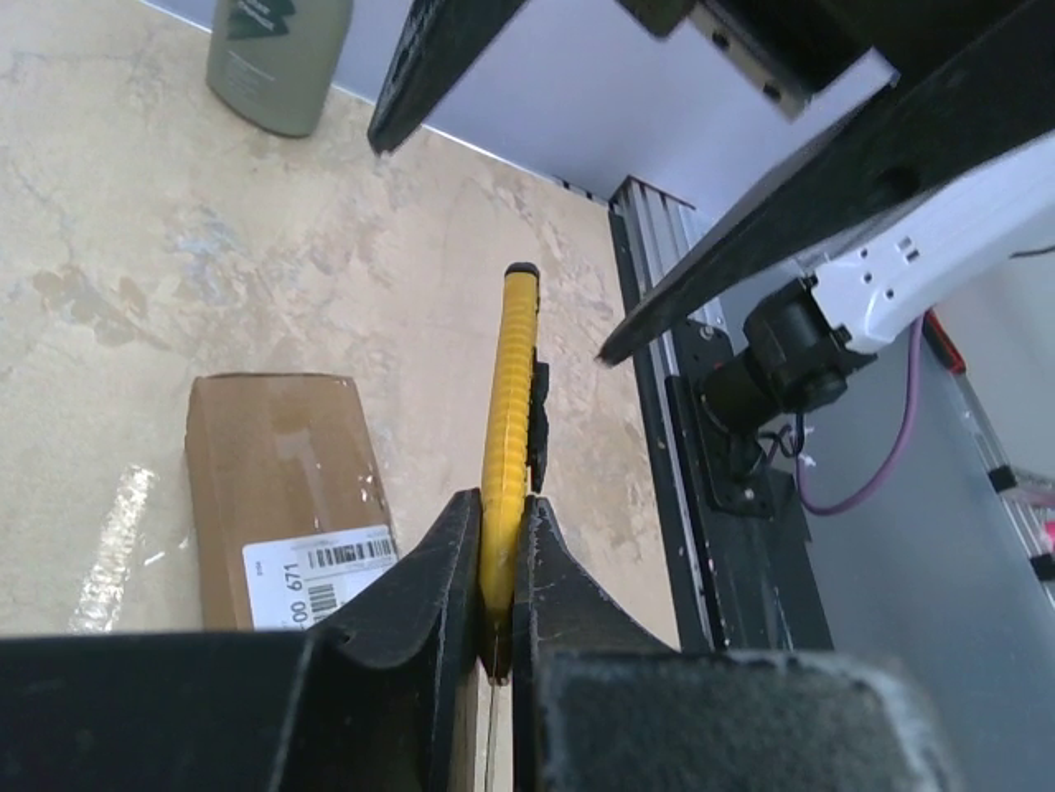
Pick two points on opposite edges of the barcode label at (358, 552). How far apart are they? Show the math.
Real span: about 3.7 cm
Opposite edges: (307, 560), (392, 547)
Span in the image = sqrt((392 - 307)^2 + (560 - 547)^2) = 86 px
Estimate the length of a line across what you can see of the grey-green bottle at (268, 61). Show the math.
Real span: about 8.6 cm
Opposite edges: (210, 53), (333, 70)
Span in the image = sqrt((333 - 210)^2 + (70 - 53)^2) = 124 px
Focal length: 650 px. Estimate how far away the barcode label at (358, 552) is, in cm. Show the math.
Distance from the camera = focal length * real span / span in the image = 650 * 3.7 / 86 = 28.0 cm
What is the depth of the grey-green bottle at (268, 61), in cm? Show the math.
Distance from the camera = focal length * real span / span in the image = 650 * 8.6 / 124 = 45.1 cm
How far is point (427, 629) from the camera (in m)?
0.075
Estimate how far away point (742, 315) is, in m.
0.696
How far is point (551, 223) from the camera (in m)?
0.612
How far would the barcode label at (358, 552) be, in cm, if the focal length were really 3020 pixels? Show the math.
Distance from the camera = focal length * real span / span in the image = 3020 * 3.7 / 86 = 129.9 cm
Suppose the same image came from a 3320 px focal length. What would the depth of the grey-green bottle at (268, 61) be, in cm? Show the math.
Distance from the camera = focal length * real span / span in the image = 3320 * 8.6 / 124 = 230.3 cm
